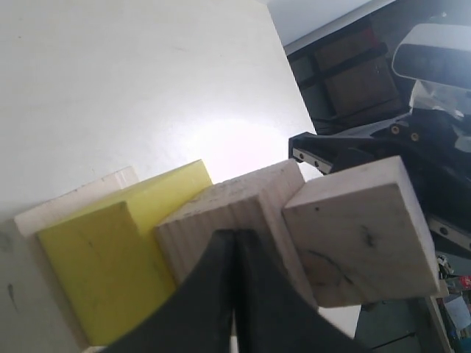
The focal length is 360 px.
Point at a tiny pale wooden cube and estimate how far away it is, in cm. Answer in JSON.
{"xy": [355, 220], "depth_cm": 11.6}
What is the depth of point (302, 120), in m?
0.838
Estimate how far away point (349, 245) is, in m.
0.119
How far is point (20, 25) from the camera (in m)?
0.289
